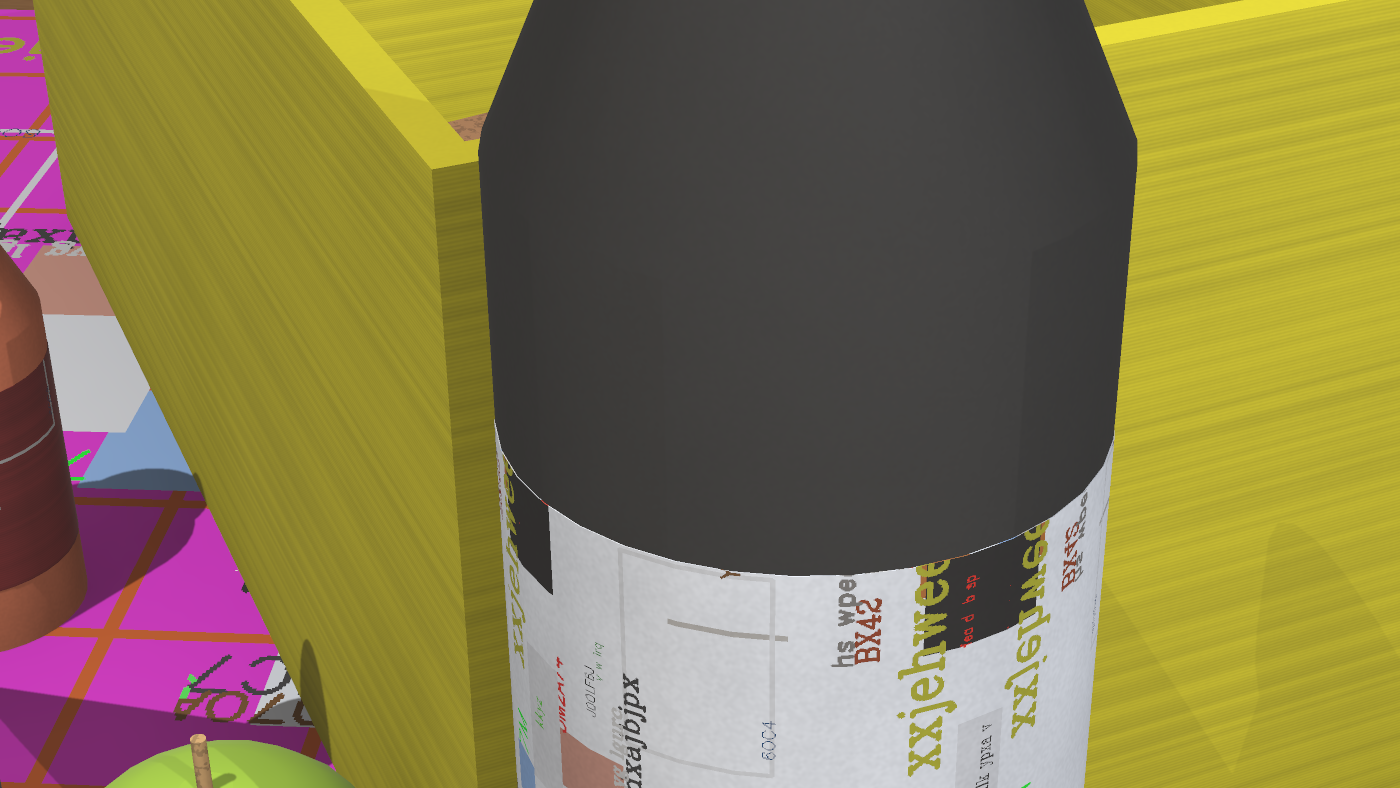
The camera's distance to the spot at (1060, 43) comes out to 25.1 cm.
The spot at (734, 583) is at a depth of 26.0 cm.
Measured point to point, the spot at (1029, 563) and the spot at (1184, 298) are 11.3 cm apart.
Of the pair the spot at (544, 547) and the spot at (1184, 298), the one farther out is the spot at (1184, 298).
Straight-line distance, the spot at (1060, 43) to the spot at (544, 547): 8.3 cm.
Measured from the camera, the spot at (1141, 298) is 36.5 cm away.
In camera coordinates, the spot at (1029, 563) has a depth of 26.8 cm.
